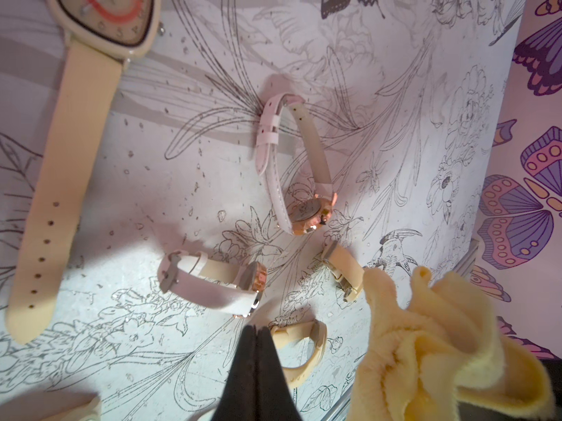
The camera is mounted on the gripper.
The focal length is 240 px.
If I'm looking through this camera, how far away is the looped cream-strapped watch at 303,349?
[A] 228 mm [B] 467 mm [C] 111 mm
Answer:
A
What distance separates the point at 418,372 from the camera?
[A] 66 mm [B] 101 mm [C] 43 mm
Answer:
B
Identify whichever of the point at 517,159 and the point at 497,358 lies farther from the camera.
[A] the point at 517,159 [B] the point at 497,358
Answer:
A
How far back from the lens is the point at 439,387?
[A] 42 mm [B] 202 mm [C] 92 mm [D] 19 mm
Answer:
C
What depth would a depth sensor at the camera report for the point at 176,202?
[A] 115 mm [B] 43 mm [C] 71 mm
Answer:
A
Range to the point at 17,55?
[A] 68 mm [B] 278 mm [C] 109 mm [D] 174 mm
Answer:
A
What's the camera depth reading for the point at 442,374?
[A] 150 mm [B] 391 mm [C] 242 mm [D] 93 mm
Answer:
D
